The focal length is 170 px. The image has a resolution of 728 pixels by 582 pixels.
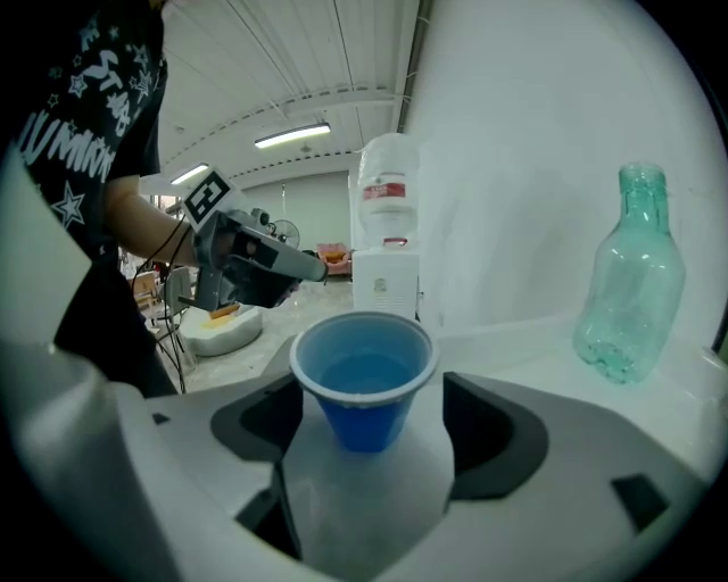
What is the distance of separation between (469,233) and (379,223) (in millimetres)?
432

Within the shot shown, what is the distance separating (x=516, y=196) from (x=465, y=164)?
420 mm

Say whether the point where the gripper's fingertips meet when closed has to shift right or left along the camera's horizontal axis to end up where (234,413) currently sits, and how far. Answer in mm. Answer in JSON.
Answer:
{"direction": "left", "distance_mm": 35}

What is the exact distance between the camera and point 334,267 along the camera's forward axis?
139.22 inches

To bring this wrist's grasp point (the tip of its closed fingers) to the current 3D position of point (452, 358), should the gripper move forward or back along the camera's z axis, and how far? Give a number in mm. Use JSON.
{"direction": "forward", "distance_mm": 58}

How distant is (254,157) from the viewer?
283.1cm

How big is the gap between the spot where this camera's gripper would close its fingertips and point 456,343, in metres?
0.13

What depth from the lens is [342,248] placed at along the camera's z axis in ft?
12.55

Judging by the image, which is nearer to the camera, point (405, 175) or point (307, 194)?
point (405, 175)

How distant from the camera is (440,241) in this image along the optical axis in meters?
1.11

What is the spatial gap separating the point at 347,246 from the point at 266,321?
2.57 m

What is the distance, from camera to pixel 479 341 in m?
0.18

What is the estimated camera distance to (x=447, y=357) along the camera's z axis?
0.17 m

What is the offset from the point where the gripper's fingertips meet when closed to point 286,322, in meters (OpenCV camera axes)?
(-1.015, 0.389, 1.875)

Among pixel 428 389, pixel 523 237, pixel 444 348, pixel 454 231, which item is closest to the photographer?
pixel 428 389

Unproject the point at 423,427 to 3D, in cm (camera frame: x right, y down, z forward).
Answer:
(3.9, 10.2, 10.0)

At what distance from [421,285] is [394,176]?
1.22 meters

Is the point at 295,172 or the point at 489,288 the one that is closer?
the point at 489,288

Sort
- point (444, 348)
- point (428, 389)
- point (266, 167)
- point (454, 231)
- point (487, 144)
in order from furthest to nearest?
1. point (266, 167)
2. point (454, 231)
3. point (487, 144)
4. point (444, 348)
5. point (428, 389)

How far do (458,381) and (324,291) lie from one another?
3174 mm

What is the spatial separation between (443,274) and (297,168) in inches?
167.40

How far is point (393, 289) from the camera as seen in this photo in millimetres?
715

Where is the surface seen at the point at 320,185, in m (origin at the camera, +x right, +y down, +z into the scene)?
(-1.147, -2.377, 3.643)

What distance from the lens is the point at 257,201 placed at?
12.146 ft

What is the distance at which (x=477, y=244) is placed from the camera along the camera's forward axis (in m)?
0.67

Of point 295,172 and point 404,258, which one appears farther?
point 295,172

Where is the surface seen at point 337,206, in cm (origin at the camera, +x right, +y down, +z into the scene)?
(-73.7, -187.5, 376.8)
